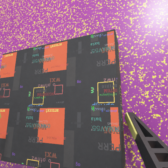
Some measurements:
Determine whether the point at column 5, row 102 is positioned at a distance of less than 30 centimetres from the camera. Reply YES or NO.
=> YES
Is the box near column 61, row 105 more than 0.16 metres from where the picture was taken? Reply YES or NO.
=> NO
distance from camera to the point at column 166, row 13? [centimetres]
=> 13.1 centimetres
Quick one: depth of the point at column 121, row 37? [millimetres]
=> 139 millimetres
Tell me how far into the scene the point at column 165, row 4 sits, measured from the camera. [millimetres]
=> 133 millimetres
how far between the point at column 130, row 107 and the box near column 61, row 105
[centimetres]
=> 5.8 centimetres
